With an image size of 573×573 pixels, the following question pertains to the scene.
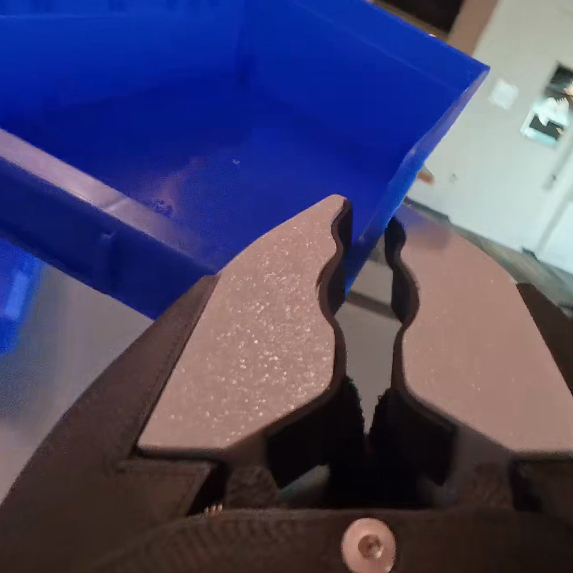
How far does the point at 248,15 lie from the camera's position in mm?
350

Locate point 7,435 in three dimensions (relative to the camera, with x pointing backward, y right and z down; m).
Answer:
(-0.314, -0.155, 0.082)

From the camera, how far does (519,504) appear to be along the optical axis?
2.35 inches

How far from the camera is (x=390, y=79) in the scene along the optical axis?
1.068 feet

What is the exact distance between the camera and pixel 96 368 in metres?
0.38

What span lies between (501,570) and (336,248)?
68mm

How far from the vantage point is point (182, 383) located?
7.9 centimetres

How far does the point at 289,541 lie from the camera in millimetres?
55

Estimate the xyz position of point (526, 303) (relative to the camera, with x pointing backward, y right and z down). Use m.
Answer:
(-0.084, 0.048, 0.003)

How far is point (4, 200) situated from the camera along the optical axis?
143 millimetres

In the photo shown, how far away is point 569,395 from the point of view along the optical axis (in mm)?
68

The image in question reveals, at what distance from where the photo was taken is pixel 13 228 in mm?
149

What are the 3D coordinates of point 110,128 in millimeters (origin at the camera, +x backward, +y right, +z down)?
(-267, -93, -90)
